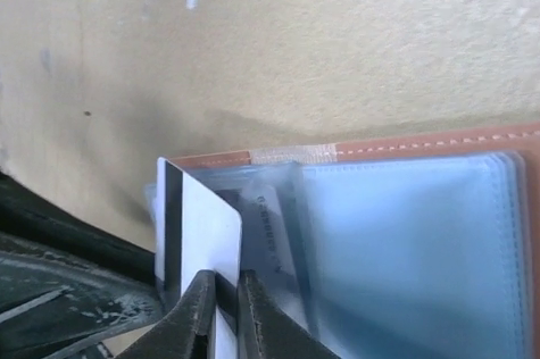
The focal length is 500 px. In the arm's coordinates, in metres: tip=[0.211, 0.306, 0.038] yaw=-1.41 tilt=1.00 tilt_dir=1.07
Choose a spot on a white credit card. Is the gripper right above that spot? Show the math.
White credit card: at (197, 220)
Spot straight below the gripper: (266, 264)
Gap right in the image ≈ -0.012 m
Gap up in the image ≈ 0.016 m
Image right, in the arm's axes = (cos(yaw), sin(yaw)) = (cos(-1.41), sin(-1.41)) = (0.160, -0.987)
Image up, in the arm's axes = (-sin(yaw), cos(yaw)) = (0.987, 0.160)
Move = gap right · image right + gap up · image up = -0.012 · (0.160, -0.987) + 0.016 · (0.987, 0.160) = (0.014, 0.014) m
New position = tip + move = (0.211, 0.306) + (0.014, 0.014) = (0.225, 0.320) m
Distance to move = √(0.014² + 0.014²) = 0.01980 m
Lined up (within 0.02 m)? 0.01980 < 0.02, so yes
